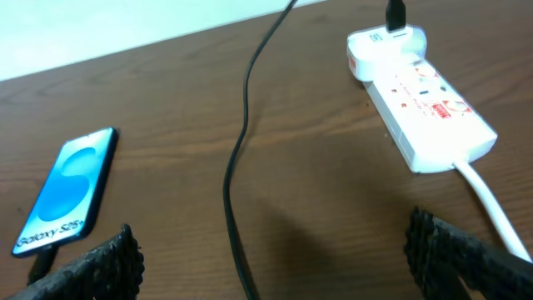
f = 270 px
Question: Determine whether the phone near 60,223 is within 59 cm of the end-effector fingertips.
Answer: yes

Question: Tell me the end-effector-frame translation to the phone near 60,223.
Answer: left: 19.6 cm / down: 10.1 cm / forward: 13.1 cm

